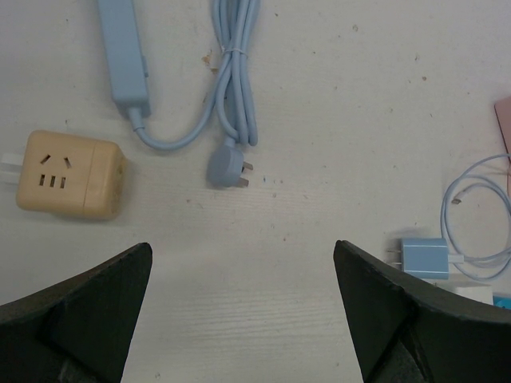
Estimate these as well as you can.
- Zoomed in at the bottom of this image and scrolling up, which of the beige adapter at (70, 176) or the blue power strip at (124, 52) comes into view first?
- the beige adapter
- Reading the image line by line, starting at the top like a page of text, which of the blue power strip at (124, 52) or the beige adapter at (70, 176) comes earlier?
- the blue power strip
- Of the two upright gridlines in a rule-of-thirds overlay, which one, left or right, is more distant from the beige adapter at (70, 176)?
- right
